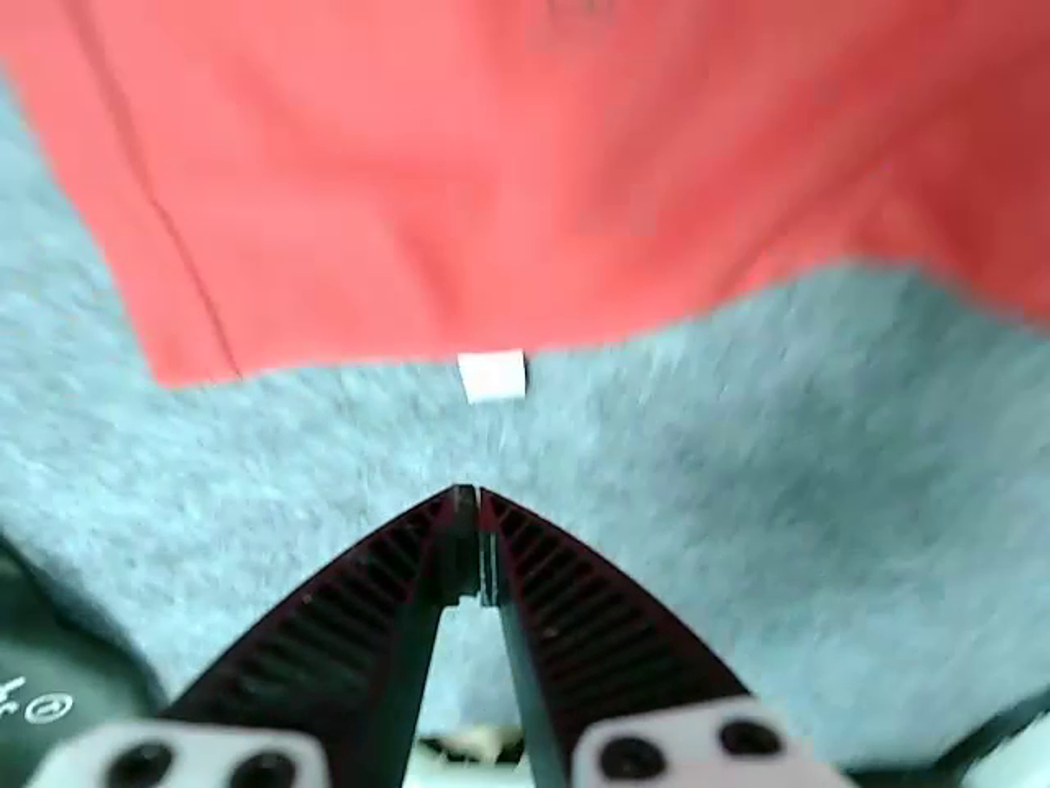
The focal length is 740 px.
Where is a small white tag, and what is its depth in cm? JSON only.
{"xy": [494, 375], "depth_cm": 17.6}
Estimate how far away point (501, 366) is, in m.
0.175
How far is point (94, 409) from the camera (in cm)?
18.2
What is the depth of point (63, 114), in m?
0.141
